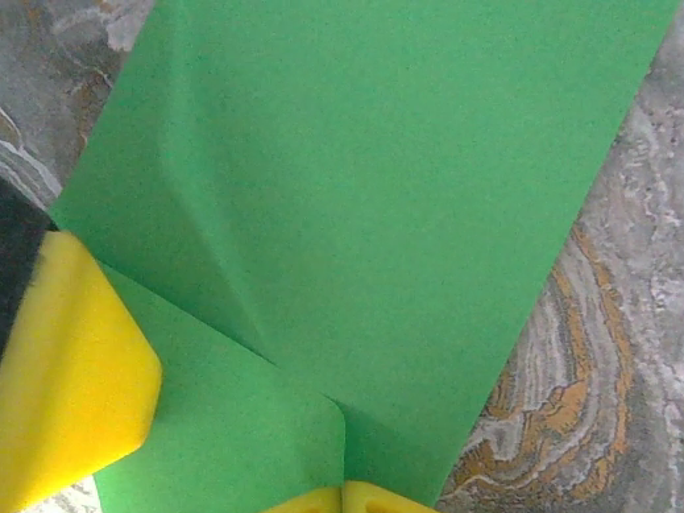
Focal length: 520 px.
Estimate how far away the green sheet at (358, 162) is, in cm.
10.8
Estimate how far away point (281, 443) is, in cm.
9.7
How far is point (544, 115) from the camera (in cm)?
9.4
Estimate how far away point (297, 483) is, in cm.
9.5
